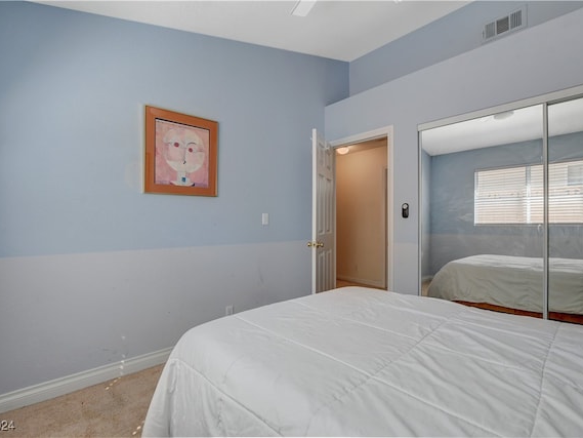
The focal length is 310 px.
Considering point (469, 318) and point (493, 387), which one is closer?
point (493, 387)

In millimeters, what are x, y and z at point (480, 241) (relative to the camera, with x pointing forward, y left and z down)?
(2408, -1446, 174)

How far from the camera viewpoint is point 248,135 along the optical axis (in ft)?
9.65

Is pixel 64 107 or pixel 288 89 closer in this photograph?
pixel 64 107

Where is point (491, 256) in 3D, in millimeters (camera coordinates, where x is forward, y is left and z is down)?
(2351, -1495, 284)

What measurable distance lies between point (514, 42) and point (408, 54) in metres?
1.18

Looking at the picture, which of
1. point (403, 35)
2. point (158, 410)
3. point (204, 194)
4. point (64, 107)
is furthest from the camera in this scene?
point (403, 35)

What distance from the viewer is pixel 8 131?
1.80 m

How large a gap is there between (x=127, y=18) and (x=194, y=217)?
1.54 meters

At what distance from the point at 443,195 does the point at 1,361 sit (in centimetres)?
329

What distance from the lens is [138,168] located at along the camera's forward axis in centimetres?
230

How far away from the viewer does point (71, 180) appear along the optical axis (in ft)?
6.60

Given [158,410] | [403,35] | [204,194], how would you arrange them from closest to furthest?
[158,410], [204,194], [403,35]

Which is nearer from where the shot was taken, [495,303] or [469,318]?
[469,318]

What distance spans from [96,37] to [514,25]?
3.16 m

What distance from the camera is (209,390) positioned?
41.0 inches

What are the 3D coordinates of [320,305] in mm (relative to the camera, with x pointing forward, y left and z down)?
(1632, -150, 453)

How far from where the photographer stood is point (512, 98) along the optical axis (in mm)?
2237

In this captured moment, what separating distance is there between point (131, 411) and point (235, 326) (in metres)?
1.13

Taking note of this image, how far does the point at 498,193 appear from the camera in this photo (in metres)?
2.31

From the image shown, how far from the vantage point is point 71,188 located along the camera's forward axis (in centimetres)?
201

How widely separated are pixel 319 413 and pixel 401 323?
2.40ft

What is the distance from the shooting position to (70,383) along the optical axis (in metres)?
2.02
